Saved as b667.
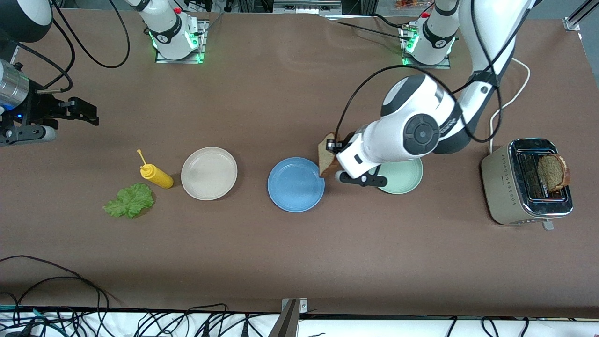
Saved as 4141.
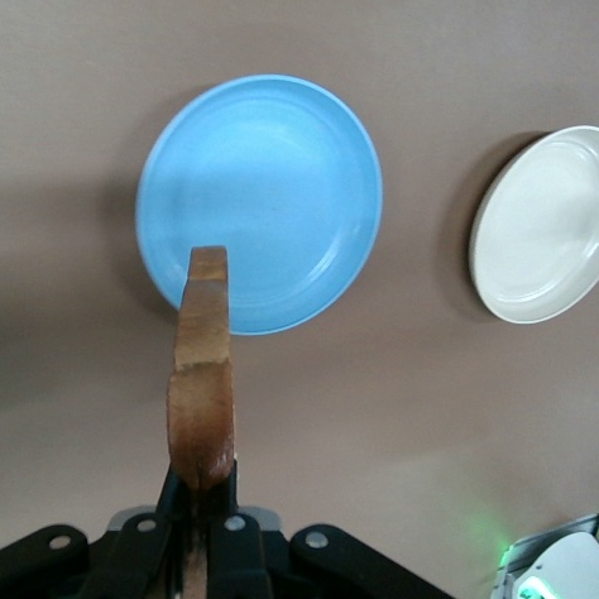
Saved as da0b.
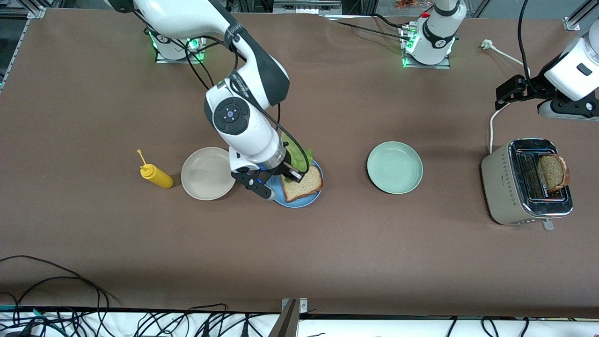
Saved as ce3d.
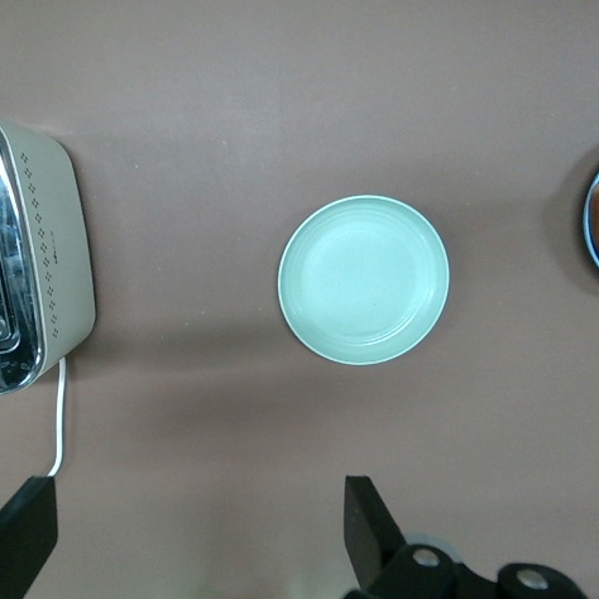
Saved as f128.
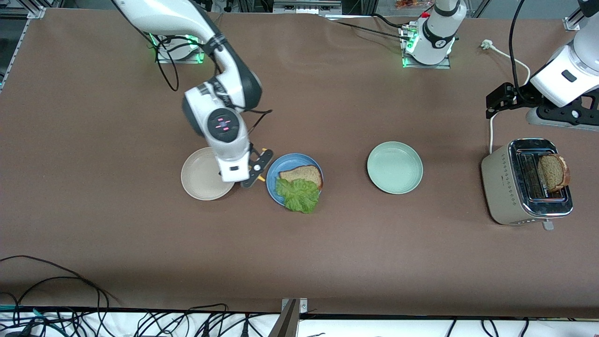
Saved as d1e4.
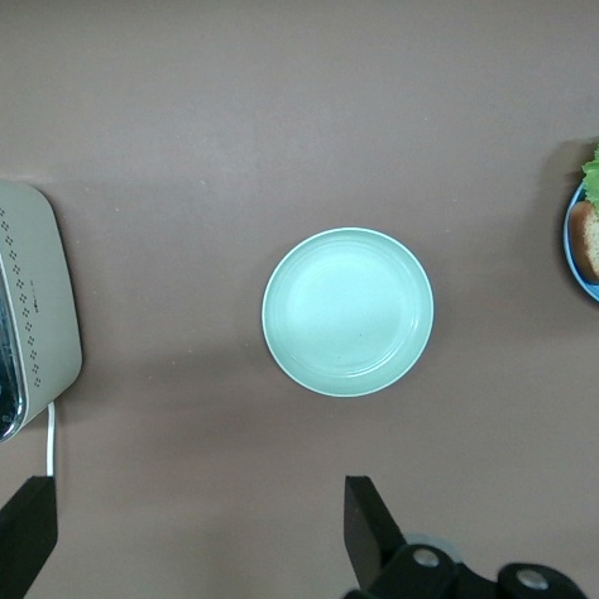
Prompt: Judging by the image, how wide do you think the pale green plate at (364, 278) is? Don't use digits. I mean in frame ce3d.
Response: eight inches

